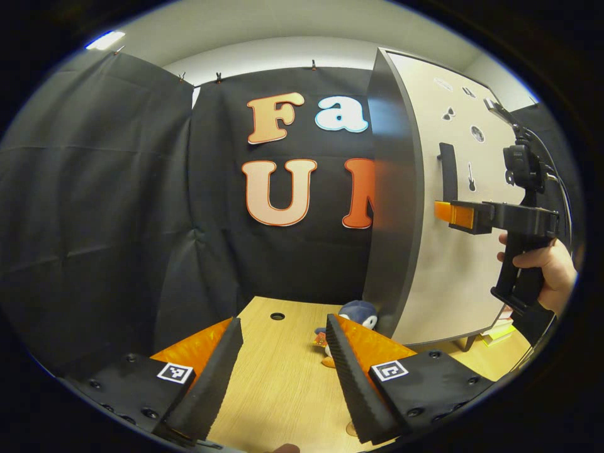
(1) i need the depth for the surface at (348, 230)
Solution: I'd say 78 cm.
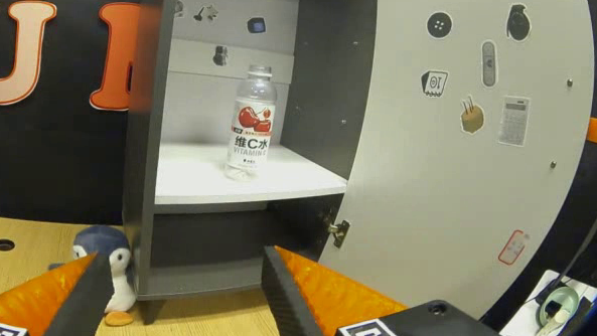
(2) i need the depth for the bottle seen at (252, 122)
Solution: I'd say 48 cm.
